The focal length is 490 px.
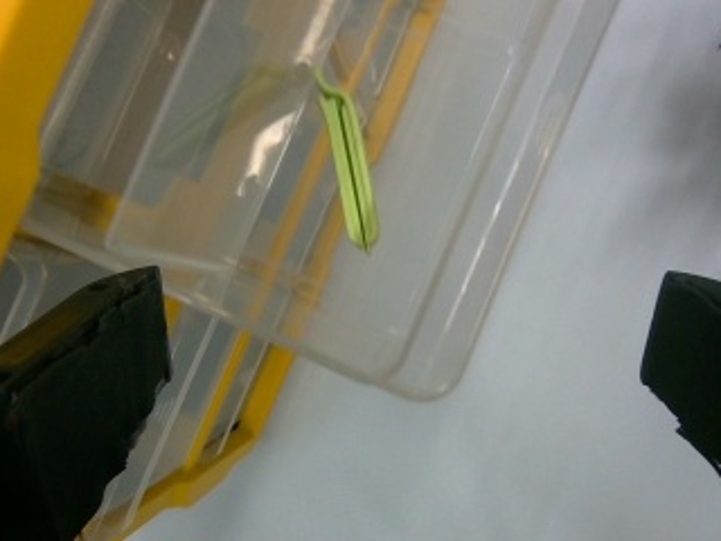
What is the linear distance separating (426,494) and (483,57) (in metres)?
0.346

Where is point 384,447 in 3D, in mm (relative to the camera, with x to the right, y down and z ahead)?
(18, 138, 380)

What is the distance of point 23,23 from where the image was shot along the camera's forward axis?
86mm

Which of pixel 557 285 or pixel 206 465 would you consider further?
pixel 557 285

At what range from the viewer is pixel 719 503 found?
1.133ft

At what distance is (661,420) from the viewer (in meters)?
0.355

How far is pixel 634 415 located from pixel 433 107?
28.0 cm

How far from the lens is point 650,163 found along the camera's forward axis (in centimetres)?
36.8

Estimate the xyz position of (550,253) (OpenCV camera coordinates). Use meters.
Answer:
(0.145, -0.013, 0.373)

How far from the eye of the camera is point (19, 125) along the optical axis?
0.090 metres

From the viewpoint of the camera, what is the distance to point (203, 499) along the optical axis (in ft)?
1.294

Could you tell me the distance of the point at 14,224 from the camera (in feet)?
0.306

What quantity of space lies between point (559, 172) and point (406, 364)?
0.190m

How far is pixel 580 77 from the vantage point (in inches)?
14.90

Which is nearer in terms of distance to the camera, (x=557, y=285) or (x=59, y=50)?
(x=59, y=50)

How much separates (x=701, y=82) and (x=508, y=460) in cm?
32.1
